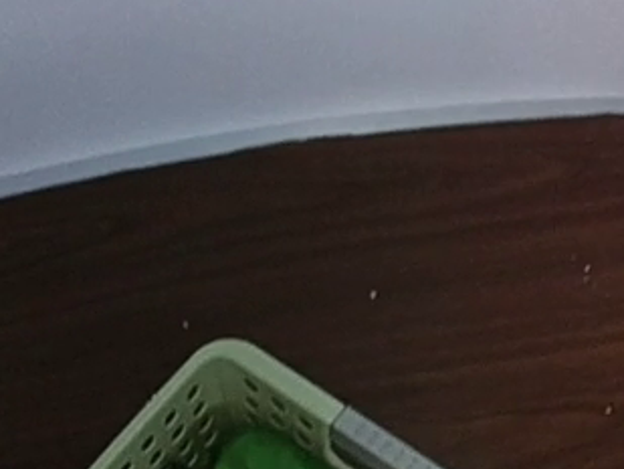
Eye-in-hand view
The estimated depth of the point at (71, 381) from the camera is 36.2 centimetres.
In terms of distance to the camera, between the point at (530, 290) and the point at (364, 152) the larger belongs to the point at (364, 152).
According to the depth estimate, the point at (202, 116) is 47.5 centimetres from the camera.
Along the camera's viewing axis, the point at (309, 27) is 44.1 centimetres out.
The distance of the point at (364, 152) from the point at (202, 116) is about 11.6 centimetres.
